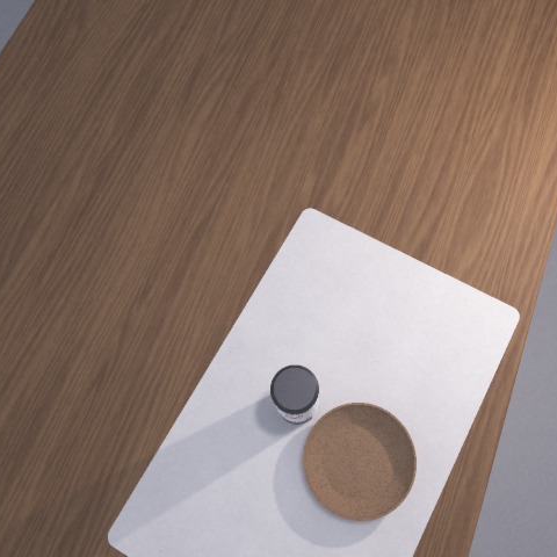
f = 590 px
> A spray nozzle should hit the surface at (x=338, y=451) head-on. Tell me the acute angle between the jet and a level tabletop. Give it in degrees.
90 deg
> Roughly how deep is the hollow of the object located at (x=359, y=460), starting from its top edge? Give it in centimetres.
2.0 cm
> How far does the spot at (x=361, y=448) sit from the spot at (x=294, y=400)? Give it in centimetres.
15.9 cm
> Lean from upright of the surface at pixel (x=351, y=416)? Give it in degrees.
53 deg
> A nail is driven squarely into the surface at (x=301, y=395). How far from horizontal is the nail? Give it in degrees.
90 deg
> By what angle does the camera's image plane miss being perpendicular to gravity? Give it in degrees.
19 deg
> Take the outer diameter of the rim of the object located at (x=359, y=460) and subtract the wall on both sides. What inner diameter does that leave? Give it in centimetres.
13.2 cm
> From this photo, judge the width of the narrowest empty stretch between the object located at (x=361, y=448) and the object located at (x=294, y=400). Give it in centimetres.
0.8 cm
